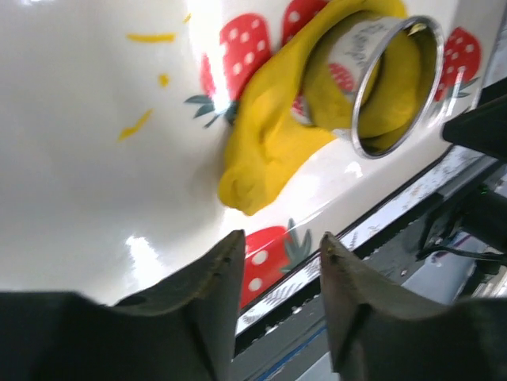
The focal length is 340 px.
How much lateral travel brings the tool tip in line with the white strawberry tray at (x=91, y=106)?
5.5 cm left.

